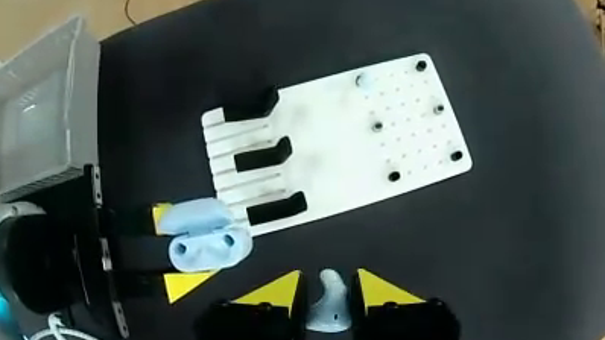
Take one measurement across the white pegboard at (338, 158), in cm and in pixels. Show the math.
Physical size ≈ 15.7 cm
Endpoints: (315, 80), (353, 208)
Size in pixels = √((353 − 315)² + (208 − 80)²) = 134 px
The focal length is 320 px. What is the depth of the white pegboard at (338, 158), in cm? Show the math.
Depth = focal length × physical size ÷ size in pixels = 320 × 15.7 ÷ 134 = 37.5 cm
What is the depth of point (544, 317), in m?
0.331
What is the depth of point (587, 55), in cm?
41.4
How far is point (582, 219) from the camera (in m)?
0.358
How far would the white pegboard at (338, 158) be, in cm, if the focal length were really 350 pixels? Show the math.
Depth = focal length × physical size ÷ size in pixels = 350 × 15.7 ÷ 134 = 41.0 cm
